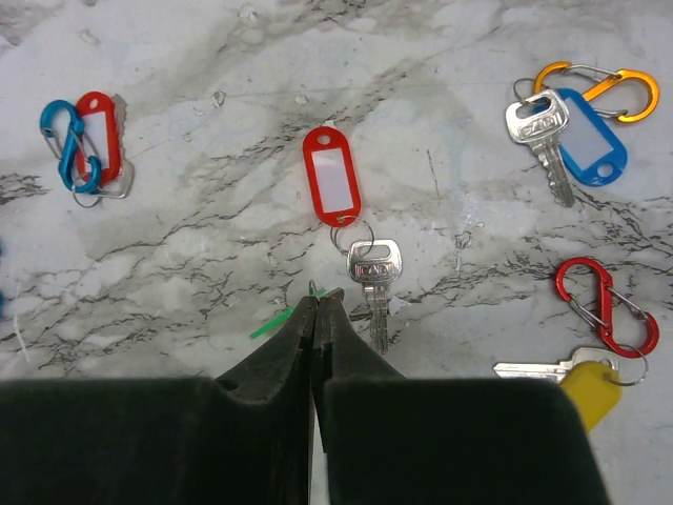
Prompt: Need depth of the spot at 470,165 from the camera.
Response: about 19.1 cm

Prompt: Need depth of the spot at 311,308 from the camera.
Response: about 12.9 cm

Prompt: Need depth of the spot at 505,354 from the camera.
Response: about 18.6 cm

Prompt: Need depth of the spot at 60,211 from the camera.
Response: about 21.1 cm

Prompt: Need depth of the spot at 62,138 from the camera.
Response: about 21.3 cm

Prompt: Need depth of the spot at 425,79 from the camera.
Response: about 19.5 cm

